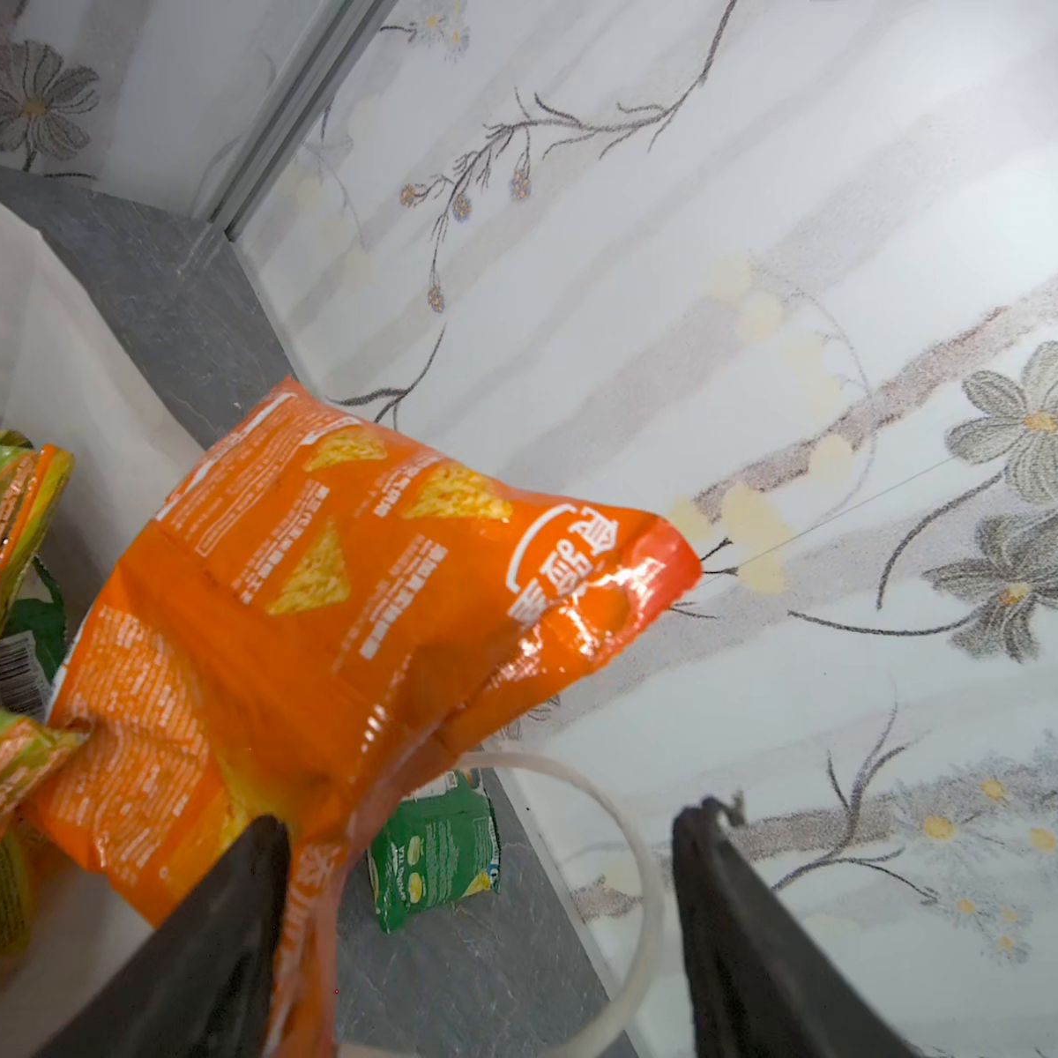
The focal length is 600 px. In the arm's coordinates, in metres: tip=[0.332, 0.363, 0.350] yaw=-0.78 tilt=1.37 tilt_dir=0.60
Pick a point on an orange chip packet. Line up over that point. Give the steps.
Orange chip packet: pixel (339, 596)
Where the gripper would land: (354, 897)
Gap right in the image ≈ -0.023 m
Gap up in the image ≈ 0.043 m
Image right, in the arm's axes = (cos(yaw), sin(yaw)) = (cos(-0.78), sin(-0.78)) = (0.711, -0.703)
Image up, in the arm's axes = (-sin(yaw), cos(yaw)) = (0.703, 0.711)
Move = gap right × image right + gap up × image up = -0.023 × (0.711, -0.703) + 0.043 × (0.703, 0.711) = (0.014, 0.047) m
Goal = tip + move = (0.332, 0.363) + (0.014, 0.047) = (0.346, 0.410) m
Length of the move = √(0.014² + 0.047²) = 0.049 m
Lined up before the move (within 0.02 m)? 0.049 ≥ 0.02, so no
